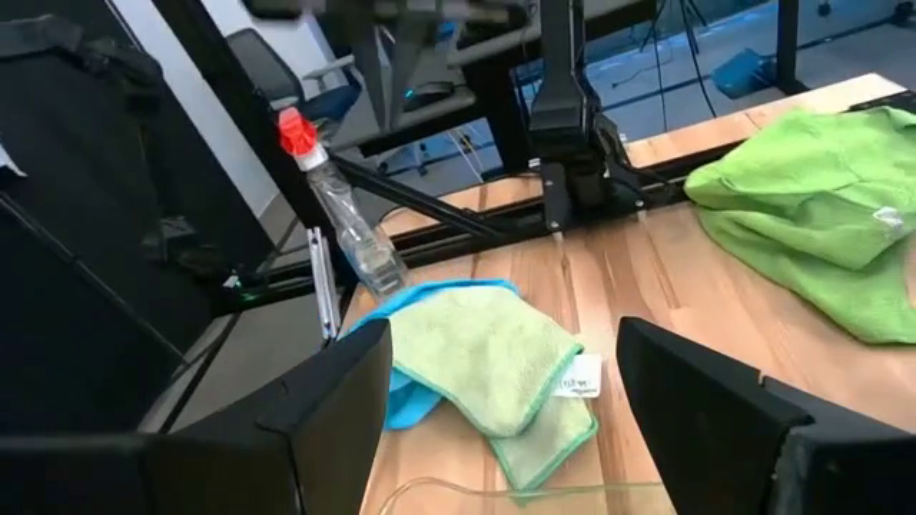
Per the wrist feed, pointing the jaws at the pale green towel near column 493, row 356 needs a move down.
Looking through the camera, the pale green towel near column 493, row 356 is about 41.9 cm away.
